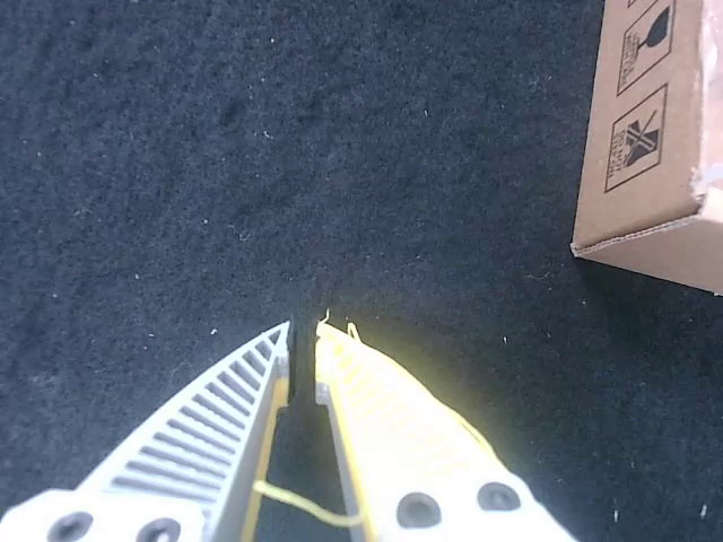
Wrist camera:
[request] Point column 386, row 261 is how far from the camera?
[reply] Roughly 0.178 m.
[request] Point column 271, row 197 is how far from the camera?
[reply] Roughly 0.184 m.
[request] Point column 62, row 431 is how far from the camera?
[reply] Roughly 0.165 m.
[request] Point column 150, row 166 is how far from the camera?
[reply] Roughly 0.186 m.
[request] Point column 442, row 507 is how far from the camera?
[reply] Roughly 0.076 m.
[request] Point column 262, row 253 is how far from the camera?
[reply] Roughly 0.180 m.
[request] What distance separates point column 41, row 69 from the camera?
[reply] Close to 0.192 m.
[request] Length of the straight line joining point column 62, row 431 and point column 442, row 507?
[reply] My estimate is 0.139 m.
